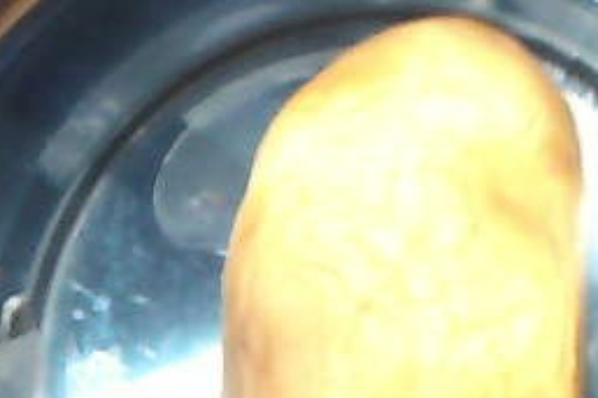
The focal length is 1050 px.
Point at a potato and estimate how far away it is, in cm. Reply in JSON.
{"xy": [406, 271], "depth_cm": 12.8}
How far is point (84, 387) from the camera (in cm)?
19.3
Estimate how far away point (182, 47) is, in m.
0.20
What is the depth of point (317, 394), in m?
0.13
